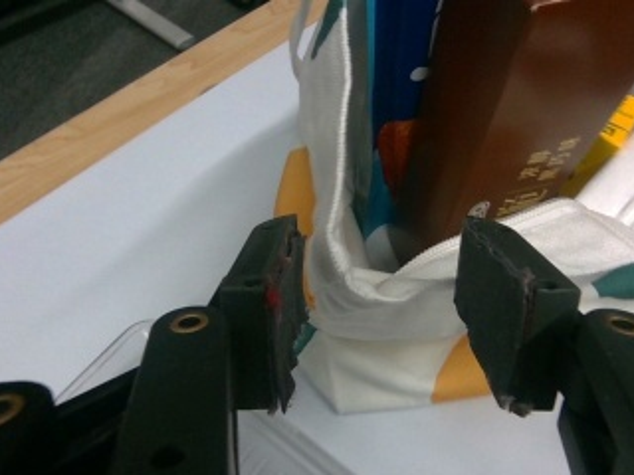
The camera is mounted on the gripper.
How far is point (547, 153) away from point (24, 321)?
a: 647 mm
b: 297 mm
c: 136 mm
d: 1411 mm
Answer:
b: 297 mm
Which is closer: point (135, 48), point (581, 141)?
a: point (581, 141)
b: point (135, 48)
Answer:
a: point (581, 141)
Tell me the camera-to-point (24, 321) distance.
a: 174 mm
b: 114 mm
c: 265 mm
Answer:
c: 265 mm
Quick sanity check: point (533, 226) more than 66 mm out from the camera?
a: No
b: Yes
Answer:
b: Yes
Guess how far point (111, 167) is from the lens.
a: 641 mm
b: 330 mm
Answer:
b: 330 mm
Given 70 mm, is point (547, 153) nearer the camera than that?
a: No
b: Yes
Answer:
a: No
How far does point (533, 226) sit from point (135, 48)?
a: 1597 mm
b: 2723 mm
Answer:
a: 1597 mm
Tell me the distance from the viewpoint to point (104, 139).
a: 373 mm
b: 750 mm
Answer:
a: 373 mm
